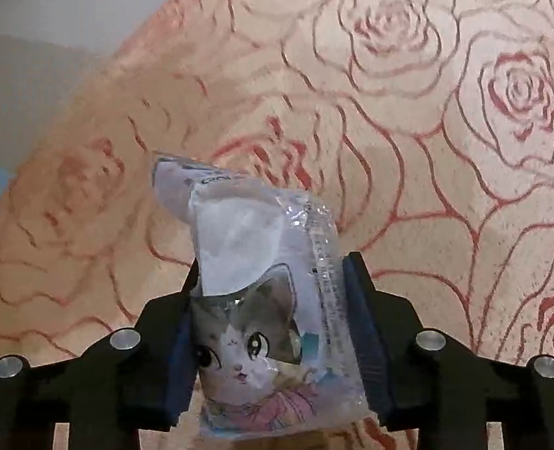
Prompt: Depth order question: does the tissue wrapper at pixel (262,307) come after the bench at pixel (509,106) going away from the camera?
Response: no

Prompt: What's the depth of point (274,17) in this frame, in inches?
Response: 9.8 inches

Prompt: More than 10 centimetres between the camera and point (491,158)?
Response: yes

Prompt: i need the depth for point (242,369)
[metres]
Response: 0.105 metres

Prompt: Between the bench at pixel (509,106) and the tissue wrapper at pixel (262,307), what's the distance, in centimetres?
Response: 18.3 centimetres

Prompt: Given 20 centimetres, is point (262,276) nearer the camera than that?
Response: yes

